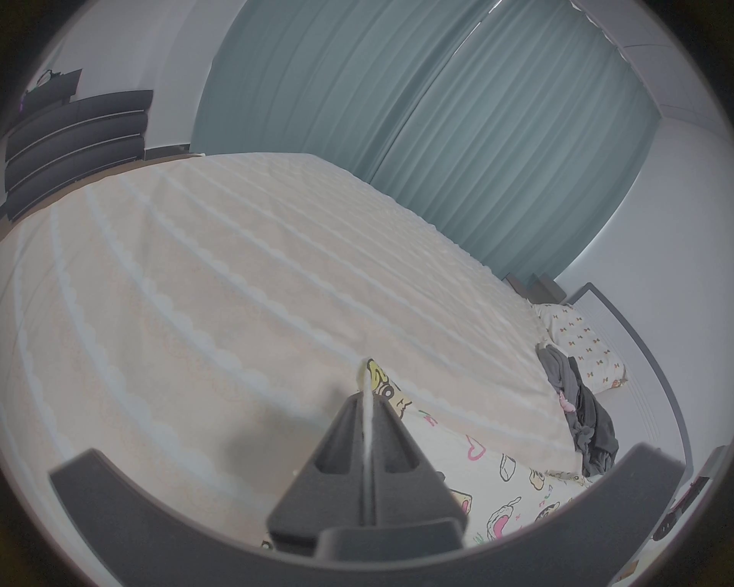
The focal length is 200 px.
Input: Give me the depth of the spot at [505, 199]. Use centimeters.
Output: Around 107.6 cm.
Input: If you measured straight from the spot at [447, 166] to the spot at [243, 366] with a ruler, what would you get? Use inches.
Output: My estimate is 54.4 in.
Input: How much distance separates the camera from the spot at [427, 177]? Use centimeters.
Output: The depth is 111.2 cm.
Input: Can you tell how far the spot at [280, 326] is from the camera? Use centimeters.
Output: That's 19.1 cm.
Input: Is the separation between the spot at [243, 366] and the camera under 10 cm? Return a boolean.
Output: false
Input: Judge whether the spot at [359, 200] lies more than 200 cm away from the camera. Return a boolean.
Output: false
